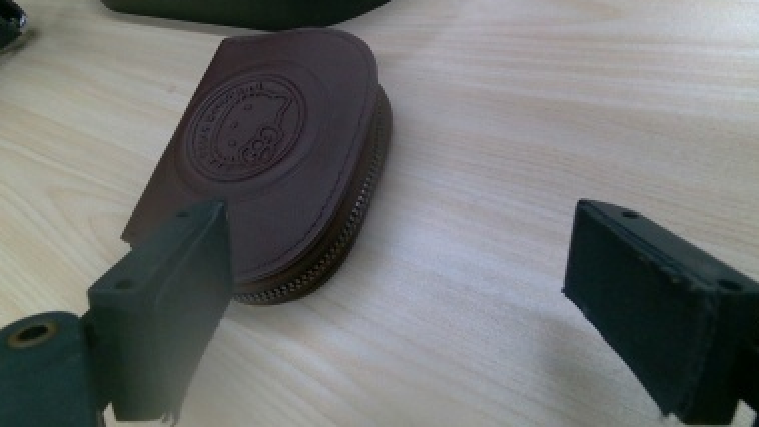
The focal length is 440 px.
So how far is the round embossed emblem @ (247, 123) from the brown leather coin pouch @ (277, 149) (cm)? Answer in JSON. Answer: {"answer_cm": 2.0}
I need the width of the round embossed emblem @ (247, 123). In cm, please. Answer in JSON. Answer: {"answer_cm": 4.8}
